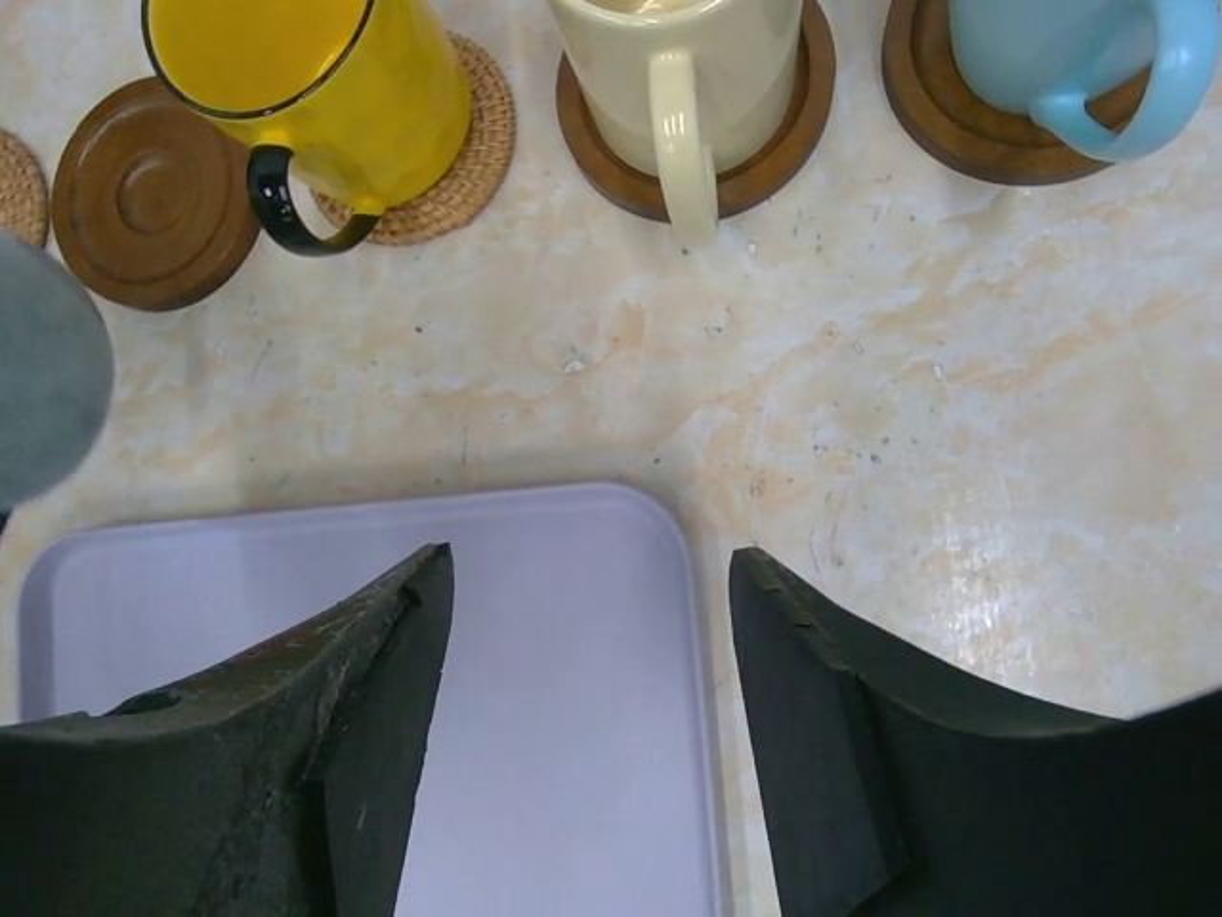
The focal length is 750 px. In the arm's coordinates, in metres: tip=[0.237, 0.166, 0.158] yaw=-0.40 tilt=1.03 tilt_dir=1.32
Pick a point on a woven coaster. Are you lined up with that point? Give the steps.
Woven coaster: pixel (478, 172)
Where the gripper would land if lowered vertically: (683, 568)
Offset right in the image ≈ -0.083 m
Offset up in the image ≈ 0.163 m
Image right, in the arm's axes = (cos(yaw), sin(yaw)) = (cos(-0.40), sin(-0.40)) = (0.921, -0.389)
Image up, in the arm's axes = (-sin(yaw), cos(yaw)) = (0.389, 0.921)
Move = offset right × image right + offset up × image up = -0.083 × (0.921, -0.389) + 0.163 × (0.389, 0.921) = (-0.013, 0.182) m
Target = tip + move = (0.237, 0.166) + (-0.013, 0.182) = (0.224, 0.348) m
Distance to move = √((-0.013)² + 0.182²) = 0.182 m
Lined up (within 0.02 m)? 0.182 ≥ 0.02, so no
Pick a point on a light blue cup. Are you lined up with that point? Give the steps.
Light blue cup: pixel (1037, 58)
Where the gripper would land if lowered vertically: (683, 568)
Offset right in the image ≈ 0.118 m
Offset up in the image ≈ 0.155 m
Image right, in the arm's axes = (cos(yaw), sin(yaw)) = (cos(-0.40), sin(-0.40)) = (0.921, -0.389)
Image up, in the arm's axes = (-sin(yaw), cos(yaw)) = (0.389, 0.921)
Move = offset right × image right + offset up × image up = 0.118 × (0.921, -0.389) + 0.155 × (0.389, 0.921) = (0.169, 0.097) m
Target = tip + move = (0.237, 0.166) + (0.169, 0.097) = (0.406, 0.263) m
Distance to move = √(0.169² + 0.097²) = 0.195 m
Lined up (within 0.02 m)? 0.195 ≥ 0.02, so no
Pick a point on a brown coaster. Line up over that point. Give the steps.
Brown coaster: pixel (155, 220)
Where the gripper would land if lowered vertically: (683, 568)
Offset right in the image ≈ -0.242 m
Offset up in the image ≈ 0.158 m
Image right, in the arm's axes = (cos(yaw), sin(yaw)) = (cos(-0.40), sin(-0.40)) = (0.921, -0.389)
Image up, in the arm's axes = (-sin(yaw), cos(yaw)) = (0.389, 0.921)
Move = offset right × image right + offset up × image up = -0.242 × (0.921, -0.389) + 0.158 × (0.389, 0.921) = (-0.161, 0.240) m
Target = tip + move = (0.237, 0.166) + (-0.161, 0.240) = (0.076, 0.406) m
Distance to move = √((-0.161)² + 0.240²) = 0.289 m
Lined up already (within 0.02 m)? 0.289 ≥ 0.02, so no
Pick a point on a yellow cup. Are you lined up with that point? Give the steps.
Yellow cup: pixel (350, 90)
Where the gripper would land if lowered vertically: (683, 568)
Offset right in the image ≈ -0.095 m
Offset up in the image ≈ 0.152 m
Image right, in the arm's axes = (cos(yaw), sin(yaw)) = (cos(-0.40), sin(-0.40)) = (0.921, -0.389)
Image up, in the arm's axes = (-sin(yaw), cos(yaw)) = (0.389, 0.921)
Move = offset right × image right + offset up × image up = -0.095 × (0.921, -0.389) + 0.152 × (0.389, 0.921) = (-0.028, 0.177) m
Target = tip + move = (0.237, 0.166) + (-0.028, 0.177) = (0.209, 0.343) m
Distance to move = √((-0.028)² + 0.177²) = 0.179 m
Lined up (within 0.02 m)? 0.179 ≥ 0.02, so no
